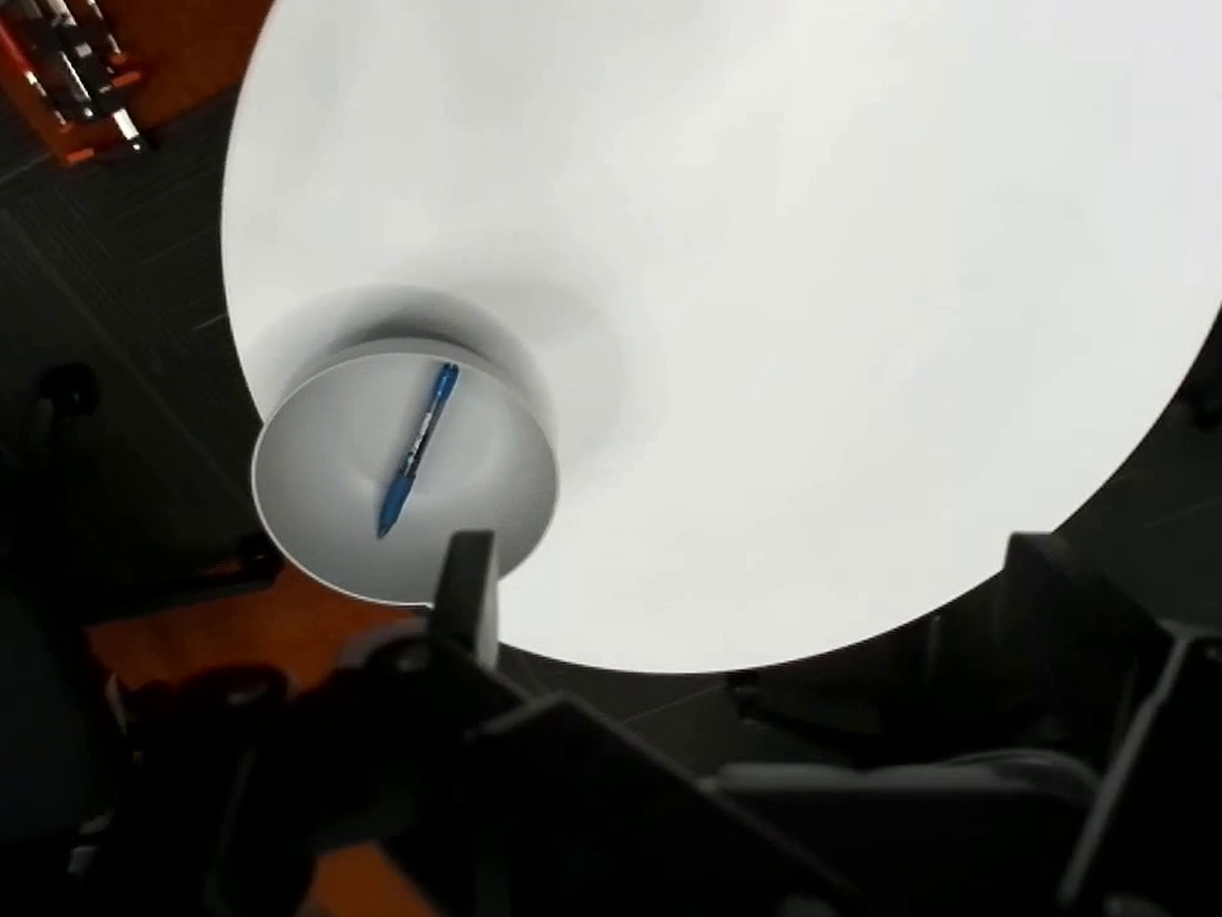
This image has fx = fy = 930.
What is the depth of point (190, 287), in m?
1.236
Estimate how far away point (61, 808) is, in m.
1.153
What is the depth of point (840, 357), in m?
0.582
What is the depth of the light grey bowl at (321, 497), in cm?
53.1
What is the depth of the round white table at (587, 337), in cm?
57.8
